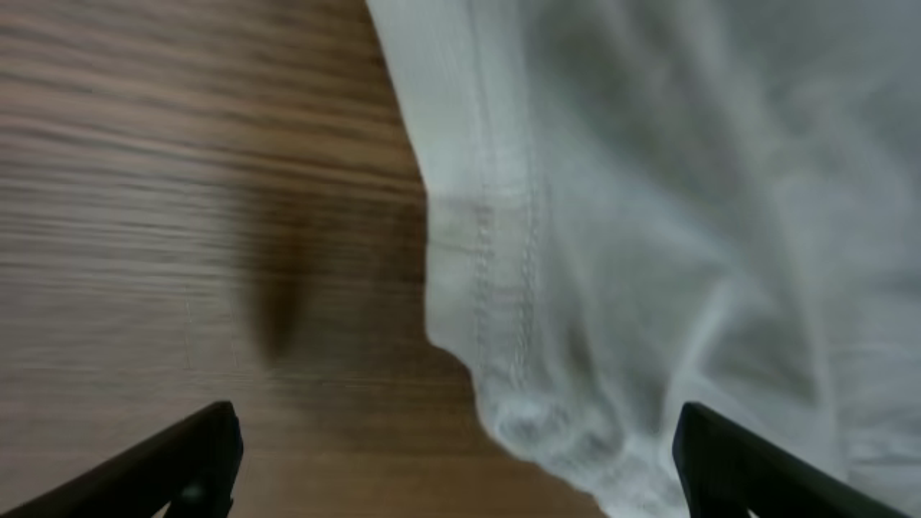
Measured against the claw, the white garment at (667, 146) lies right.
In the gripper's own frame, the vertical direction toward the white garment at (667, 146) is up.
